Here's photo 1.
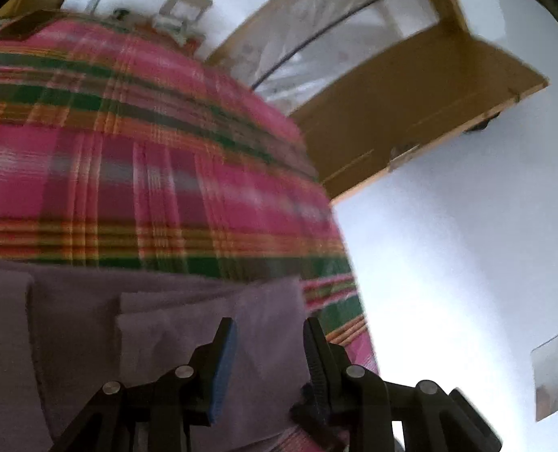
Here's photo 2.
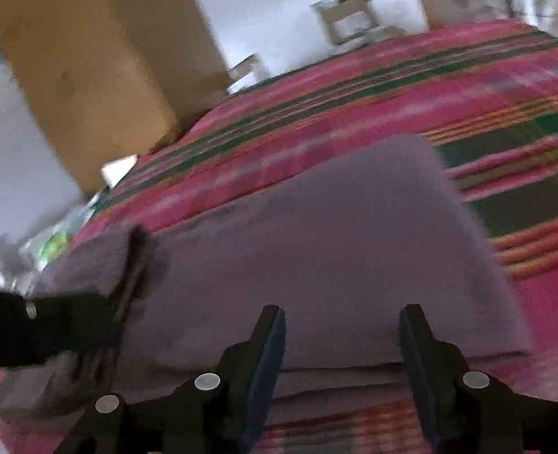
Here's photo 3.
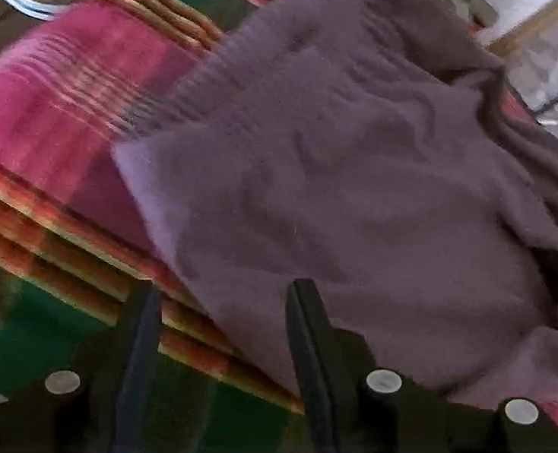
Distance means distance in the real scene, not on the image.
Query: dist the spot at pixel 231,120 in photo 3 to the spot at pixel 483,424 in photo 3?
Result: I'd say 14.6 cm.
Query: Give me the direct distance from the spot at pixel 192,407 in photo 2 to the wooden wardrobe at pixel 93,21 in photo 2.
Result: Estimated: 140.1 cm.
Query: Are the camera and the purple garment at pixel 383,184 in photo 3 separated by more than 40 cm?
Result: No
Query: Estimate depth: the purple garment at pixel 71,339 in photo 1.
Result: The depth is 8.8 cm.
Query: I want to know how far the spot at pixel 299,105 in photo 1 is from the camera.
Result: Around 185.0 cm.
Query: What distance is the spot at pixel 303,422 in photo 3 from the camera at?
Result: Close to 18.2 cm.
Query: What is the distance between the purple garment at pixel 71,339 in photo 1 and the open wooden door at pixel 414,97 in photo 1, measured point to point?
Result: Close to 149.0 cm.
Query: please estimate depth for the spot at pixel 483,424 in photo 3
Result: Maybe 7.7 cm.
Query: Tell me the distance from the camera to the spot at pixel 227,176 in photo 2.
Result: It's roughly 37.6 cm from the lens.
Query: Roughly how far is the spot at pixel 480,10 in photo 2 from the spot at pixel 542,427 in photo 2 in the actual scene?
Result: It comes to 187.7 cm.
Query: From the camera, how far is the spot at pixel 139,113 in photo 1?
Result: Maybe 23.3 cm.
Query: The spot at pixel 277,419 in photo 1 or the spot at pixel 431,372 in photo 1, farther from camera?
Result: The spot at pixel 431,372 in photo 1.
